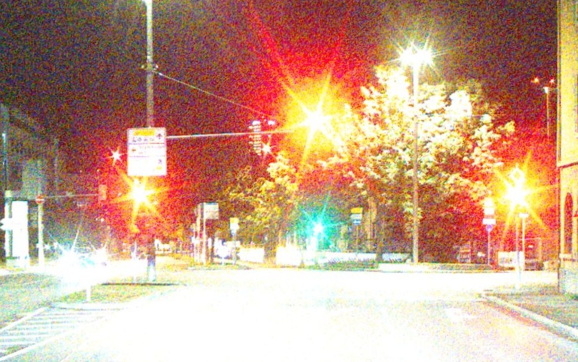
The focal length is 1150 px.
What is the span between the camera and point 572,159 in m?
34.9

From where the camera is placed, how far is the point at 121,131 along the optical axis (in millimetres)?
44739

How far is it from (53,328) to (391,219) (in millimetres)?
59051

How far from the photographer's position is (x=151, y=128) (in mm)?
47031

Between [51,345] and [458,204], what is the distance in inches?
2374

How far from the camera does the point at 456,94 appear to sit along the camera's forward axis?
247 ft

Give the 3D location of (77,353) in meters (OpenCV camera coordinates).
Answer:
(-3.09, 2.40, 16.66)

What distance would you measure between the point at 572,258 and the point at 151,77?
18076mm

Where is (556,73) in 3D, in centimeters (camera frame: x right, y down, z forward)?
(838, -321, 3678)

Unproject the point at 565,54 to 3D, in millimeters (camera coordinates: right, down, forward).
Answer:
(8583, -3747, 36430)

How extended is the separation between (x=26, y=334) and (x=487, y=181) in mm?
61311

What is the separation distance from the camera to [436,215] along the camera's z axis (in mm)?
75905

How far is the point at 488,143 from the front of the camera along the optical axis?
244 ft

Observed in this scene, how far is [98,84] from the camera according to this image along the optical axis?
44845 millimetres

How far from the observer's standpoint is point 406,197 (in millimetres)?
71525

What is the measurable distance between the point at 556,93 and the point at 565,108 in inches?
55.3

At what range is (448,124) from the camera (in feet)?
246

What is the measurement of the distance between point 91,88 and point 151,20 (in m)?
3.45
